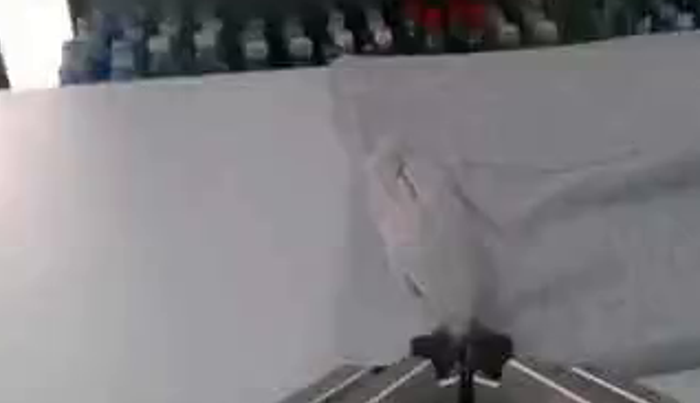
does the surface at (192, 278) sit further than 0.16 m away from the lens yes
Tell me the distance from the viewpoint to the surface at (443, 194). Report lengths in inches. The surface at (443, 194) has a depth from the camera of 12.1 in.
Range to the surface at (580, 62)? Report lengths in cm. Relative to the camera, the surface at (580, 62) sits at a depth of 44.8 cm.
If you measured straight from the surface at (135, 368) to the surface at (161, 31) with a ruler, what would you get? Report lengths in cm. Measured in 3D, the distance from the surface at (135, 368) to the surface at (161, 31) is 108.4 cm.
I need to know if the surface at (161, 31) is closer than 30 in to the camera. no
